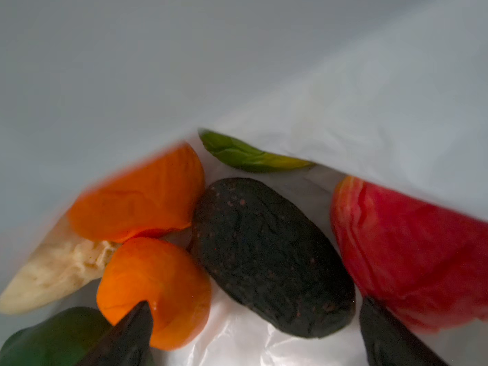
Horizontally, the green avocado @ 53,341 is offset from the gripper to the left.
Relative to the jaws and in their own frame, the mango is 0.0 centimeters left, 3.6 centimeters up and 6.5 centimeters forward.
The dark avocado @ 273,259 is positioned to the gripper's right.
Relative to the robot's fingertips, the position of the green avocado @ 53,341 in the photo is lower.
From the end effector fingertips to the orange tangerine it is 4.7 centimeters.
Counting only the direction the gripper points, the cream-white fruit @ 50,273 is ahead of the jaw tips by 2.8 centimeters.
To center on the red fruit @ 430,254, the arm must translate right.
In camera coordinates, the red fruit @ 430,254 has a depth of 8.2 centimeters.
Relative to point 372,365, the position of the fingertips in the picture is higher.
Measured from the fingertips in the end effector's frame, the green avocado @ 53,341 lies 10.3 centimeters left, 3.8 centimeters down and 1.1 centimeters forward.
